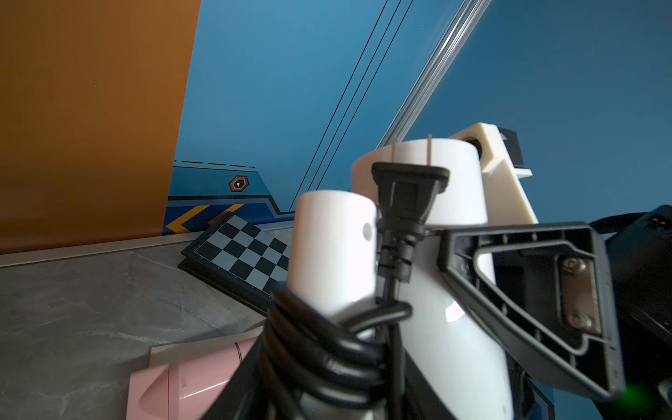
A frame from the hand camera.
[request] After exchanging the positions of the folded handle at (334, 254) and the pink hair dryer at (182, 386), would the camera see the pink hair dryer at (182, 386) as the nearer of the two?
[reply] yes
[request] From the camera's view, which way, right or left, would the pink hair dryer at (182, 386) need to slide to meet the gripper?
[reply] right
